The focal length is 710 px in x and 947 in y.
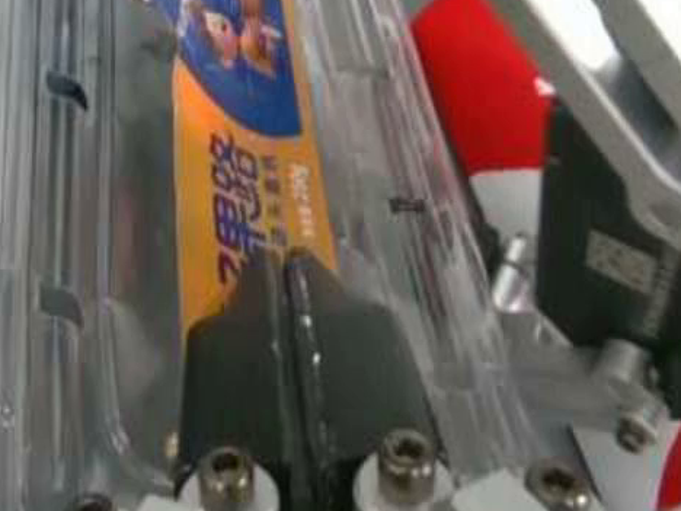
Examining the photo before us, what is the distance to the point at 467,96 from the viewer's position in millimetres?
330

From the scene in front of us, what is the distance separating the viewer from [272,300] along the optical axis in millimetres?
127

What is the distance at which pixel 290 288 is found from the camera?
0.429ft

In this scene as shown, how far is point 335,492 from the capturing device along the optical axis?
102mm

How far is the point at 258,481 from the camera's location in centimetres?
9.8

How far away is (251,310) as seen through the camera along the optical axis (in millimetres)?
125

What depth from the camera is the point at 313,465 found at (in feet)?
0.34

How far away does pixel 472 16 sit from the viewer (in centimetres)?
33.1
